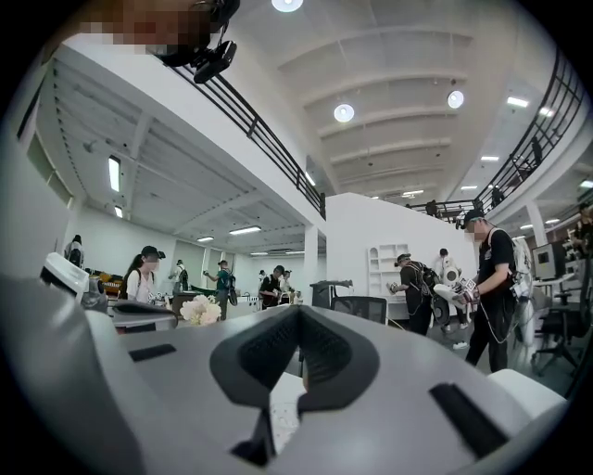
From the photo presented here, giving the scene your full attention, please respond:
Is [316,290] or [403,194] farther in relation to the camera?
[403,194]

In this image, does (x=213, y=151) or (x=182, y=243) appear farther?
(x=182, y=243)

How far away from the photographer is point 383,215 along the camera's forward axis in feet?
11.453

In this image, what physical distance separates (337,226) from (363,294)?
2.019 meters

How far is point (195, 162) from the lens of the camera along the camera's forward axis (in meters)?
1.758

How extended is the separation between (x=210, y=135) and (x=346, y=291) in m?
3.156

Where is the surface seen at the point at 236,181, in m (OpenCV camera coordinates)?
(-1.090, -0.976, 2.258)

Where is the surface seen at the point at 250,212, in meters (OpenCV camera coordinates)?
(-1.225, -0.609, 3.441)

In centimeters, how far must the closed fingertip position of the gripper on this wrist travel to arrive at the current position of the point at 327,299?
255.8

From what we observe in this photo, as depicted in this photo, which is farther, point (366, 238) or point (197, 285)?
point (197, 285)

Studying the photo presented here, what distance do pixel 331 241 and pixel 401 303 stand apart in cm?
246.5

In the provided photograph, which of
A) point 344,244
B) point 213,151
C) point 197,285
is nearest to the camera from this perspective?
point 213,151

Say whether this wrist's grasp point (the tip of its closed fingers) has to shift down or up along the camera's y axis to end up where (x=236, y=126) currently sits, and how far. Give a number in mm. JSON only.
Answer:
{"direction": "up", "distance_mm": 1581}

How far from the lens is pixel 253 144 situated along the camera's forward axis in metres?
1.811

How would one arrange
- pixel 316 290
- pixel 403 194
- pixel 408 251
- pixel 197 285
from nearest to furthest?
pixel 316 290, pixel 408 251, pixel 197 285, pixel 403 194

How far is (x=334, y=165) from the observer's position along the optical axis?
6351mm

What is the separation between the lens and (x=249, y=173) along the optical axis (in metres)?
1.723

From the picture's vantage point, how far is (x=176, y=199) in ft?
8.918

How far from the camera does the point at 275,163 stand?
2.363 metres

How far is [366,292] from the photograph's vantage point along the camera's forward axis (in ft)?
10.340

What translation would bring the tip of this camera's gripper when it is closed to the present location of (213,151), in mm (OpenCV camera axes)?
(-970, -1031, 1215)

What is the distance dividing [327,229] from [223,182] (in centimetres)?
309.6

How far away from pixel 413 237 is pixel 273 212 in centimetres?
362.0

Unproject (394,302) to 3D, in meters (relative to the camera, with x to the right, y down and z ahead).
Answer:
(2.167, 1.500, 2.653)

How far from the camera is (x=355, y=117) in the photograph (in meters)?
4.021

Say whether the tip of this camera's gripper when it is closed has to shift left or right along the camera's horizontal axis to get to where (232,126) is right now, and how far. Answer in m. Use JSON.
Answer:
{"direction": "left", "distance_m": 0.864}

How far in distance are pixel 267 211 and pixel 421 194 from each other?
9184mm
